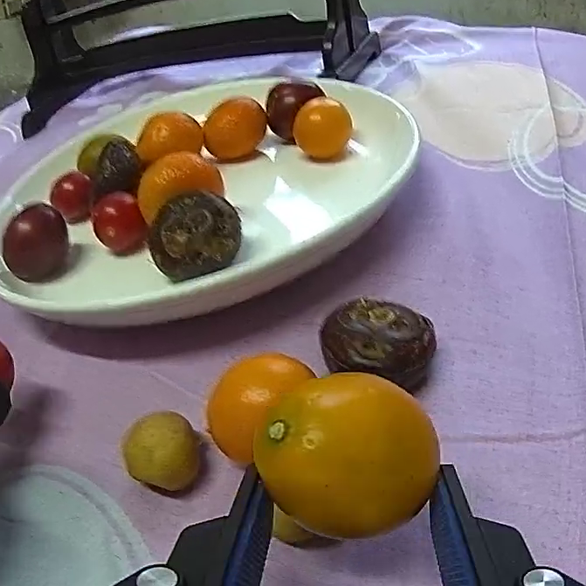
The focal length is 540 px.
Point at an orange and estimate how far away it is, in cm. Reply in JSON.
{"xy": [347, 452], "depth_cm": 10.5}
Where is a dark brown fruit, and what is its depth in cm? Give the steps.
Position in the image: (385, 338)
Endpoints: (321, 326), (434, 354)
Size in pixels = √((434 - 321)² + (354 - 326)²) = 116 px
Real size ≈ 4.2 cm
Depth = focal length · real size / size in pixels = 540 · 4.2 / 116 = 19.6 cm
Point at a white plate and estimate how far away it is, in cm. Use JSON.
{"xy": [303, 208], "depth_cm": 27.6}
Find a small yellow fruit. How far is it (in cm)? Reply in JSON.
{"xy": [162, 441], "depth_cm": 16.6}
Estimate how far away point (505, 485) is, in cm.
16.4
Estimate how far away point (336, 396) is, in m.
0.11
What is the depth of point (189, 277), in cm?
22.9
